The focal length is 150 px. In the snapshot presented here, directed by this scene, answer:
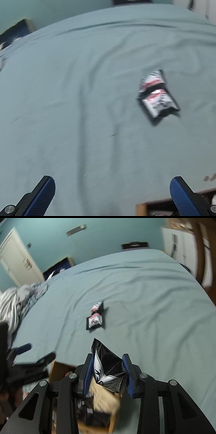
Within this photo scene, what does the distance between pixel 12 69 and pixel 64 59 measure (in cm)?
24.6

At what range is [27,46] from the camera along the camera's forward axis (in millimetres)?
607

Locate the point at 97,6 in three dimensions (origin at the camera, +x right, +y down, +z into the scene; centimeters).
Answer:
(-12.1, -111.6, 136.8)

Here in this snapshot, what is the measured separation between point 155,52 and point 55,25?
0.60m

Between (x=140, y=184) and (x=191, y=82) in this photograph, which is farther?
(x=191, y=82)

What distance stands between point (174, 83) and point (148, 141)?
0.15 m

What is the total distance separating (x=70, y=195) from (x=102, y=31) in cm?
52.7

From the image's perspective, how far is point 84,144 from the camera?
0.24m

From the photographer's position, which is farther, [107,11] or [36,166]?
[107,11]

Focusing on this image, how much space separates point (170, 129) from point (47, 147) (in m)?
0.22

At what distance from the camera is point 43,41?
0.58 meters

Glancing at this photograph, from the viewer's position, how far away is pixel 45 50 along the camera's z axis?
1.655 ft

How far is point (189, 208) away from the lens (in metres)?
0.07

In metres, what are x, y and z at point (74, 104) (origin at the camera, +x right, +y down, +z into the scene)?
(-0.067, -0.008, 0.301)

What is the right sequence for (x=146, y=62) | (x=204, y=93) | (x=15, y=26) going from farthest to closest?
(x=15, y=26), (x=146, y=62), (x=204, y=93)

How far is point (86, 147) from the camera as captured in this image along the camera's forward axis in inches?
9.38

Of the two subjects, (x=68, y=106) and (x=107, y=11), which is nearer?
(x=68, y=106)

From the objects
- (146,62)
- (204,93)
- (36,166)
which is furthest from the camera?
(146,62)

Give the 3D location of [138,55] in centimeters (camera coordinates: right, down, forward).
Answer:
(7.7, -13.8, 37.3)

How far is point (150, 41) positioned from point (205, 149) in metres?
0.34

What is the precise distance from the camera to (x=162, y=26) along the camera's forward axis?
479 millimetres

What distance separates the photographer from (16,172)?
22.9 centimetres

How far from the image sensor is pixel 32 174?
0.22 metres
